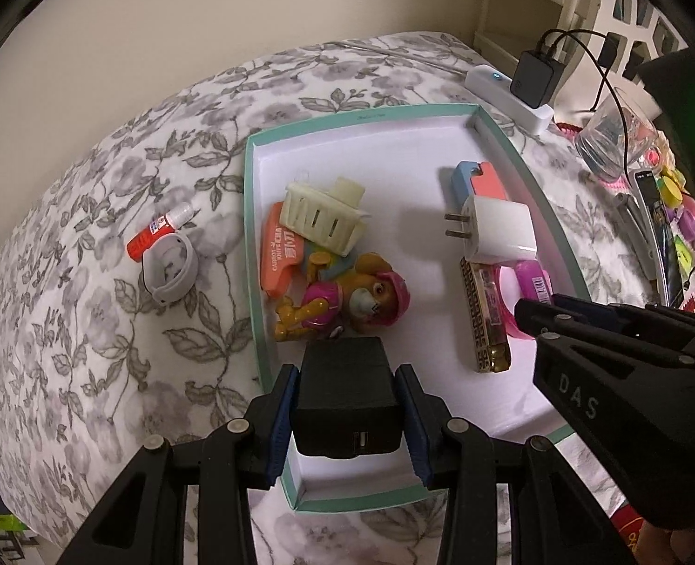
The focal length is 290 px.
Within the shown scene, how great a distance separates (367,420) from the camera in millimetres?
92

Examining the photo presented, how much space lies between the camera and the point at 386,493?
13.5 cm

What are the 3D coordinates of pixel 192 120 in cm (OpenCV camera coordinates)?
(-20.4, -21.8, 29.5)

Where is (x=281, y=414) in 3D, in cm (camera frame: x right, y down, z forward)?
(-2.1, 4.2, 8.2)

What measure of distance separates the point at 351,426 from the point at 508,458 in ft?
0.179

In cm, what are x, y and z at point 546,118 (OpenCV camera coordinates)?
(22.8, -19.3, 22.9)

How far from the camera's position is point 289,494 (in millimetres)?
128

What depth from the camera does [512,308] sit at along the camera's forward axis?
0.181 m

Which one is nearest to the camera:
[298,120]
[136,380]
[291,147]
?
[136,380]

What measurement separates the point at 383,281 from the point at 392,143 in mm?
156

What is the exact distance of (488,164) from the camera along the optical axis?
0.205m

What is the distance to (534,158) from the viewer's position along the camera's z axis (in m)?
0.236

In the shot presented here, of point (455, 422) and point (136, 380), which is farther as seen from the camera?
point (136, 380)

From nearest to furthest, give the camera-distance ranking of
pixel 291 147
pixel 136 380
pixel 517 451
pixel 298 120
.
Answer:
1. pixel 517 451
2. pixel 136 380
3. pixel 291 147
4. pixel 298 120

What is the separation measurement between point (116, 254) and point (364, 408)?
30.0cm

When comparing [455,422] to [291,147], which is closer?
[455,422]

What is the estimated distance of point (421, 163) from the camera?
23.3 cm

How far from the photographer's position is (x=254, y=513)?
0.474 feet

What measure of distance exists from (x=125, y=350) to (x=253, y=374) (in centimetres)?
13.5

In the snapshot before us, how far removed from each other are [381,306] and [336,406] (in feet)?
0.245

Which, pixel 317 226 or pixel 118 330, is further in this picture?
pixel 118 330

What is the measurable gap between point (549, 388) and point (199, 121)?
1.359ft

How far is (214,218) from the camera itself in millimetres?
232
